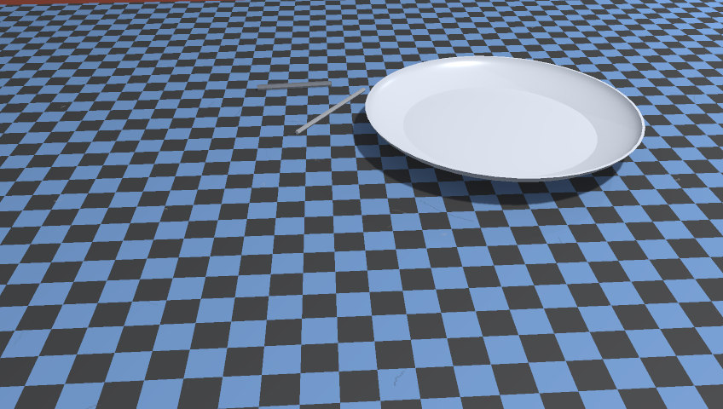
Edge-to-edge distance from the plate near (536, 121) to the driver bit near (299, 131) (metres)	0.03 metres
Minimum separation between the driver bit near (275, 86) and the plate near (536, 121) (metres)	0.05 metres
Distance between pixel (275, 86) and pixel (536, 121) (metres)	0.19 metres
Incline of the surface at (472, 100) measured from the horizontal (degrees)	0 degrees
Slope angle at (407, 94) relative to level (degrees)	25 degrees
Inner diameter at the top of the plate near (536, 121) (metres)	0.17 metres
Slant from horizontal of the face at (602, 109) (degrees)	27 degrees
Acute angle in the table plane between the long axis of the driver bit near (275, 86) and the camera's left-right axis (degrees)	7 degrees
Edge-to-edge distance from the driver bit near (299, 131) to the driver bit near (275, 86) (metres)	0.02 metres
